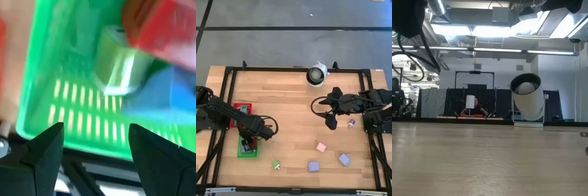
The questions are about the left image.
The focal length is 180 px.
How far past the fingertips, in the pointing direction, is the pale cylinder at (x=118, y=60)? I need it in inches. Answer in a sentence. For the fingertips to be even with the pale cylinder at (x=118, y=60), the arm must advance 0.2 in.
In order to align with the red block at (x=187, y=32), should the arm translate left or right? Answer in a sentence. With the gripper as reference, the red block at (x=187, y=32) sits to the right.
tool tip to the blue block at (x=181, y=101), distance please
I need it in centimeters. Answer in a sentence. Measured from the fingertips, the blue block at (x=181, y=101) is 5.1 cm away.
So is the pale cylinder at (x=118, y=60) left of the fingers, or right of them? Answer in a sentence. Compared with the jaws, the pale cylinder at (x=118, y=60) is off to the right.
